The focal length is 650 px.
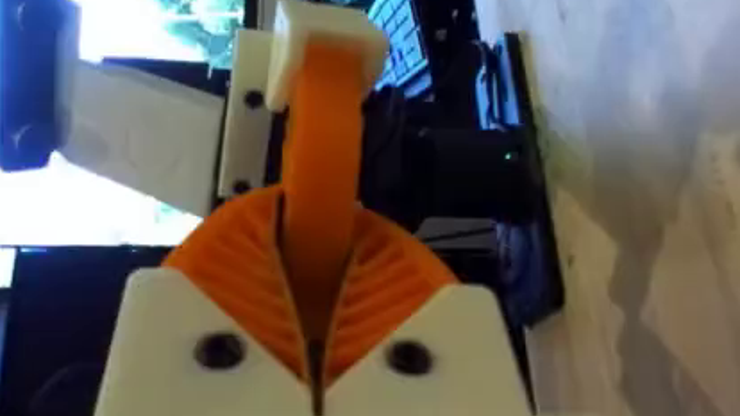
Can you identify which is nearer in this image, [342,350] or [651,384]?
[342,350]

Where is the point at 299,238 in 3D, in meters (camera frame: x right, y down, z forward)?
(-0.019, 0.008, 0.175)

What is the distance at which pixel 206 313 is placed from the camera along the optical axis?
14.7 centimetres

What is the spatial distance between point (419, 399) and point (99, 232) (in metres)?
2.23

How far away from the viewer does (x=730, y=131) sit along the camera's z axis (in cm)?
26.2

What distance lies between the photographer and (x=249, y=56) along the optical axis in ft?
0.93

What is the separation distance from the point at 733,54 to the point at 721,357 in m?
0.12

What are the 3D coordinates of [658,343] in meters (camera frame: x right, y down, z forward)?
(0.128, 0.060, 0.311)

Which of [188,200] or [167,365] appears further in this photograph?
[188,200]

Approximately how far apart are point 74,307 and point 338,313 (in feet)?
5.93

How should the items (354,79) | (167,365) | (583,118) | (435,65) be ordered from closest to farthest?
(167,365) → (354,79) → (583,118) → (435,65)

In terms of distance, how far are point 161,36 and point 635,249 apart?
2.50 m

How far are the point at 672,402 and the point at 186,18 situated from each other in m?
2.55

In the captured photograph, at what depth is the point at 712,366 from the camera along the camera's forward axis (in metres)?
0.28

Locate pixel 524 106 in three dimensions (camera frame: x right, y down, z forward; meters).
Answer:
(0.102, -0.069, 0.446)

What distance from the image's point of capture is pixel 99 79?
0.30m

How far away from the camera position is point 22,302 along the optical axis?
1740mm

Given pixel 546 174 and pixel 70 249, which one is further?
pixel 70 249

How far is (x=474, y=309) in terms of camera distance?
15.9cm

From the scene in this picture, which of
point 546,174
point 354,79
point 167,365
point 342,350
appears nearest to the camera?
point 167,365

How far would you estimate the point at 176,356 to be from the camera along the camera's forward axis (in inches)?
5.22

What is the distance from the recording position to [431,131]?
1.469ft

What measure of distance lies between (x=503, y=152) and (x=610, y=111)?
0.315ft
